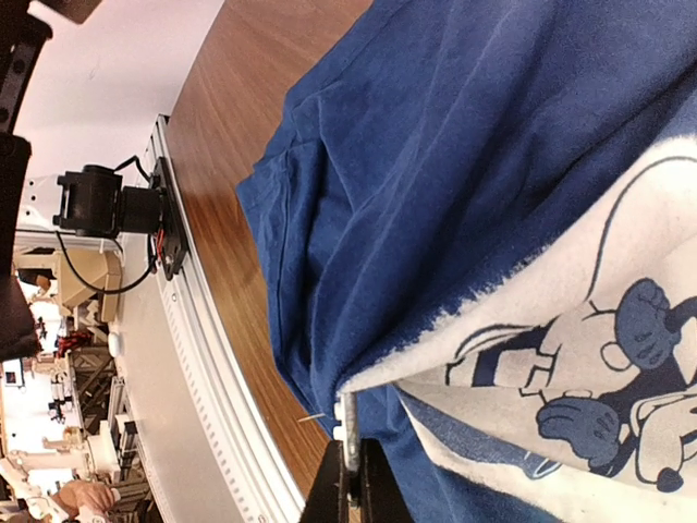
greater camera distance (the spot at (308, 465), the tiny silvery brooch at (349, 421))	spot at (308, 465)
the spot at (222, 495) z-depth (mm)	346
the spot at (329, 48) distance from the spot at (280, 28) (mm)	94
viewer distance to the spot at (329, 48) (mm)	249
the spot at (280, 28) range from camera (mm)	300
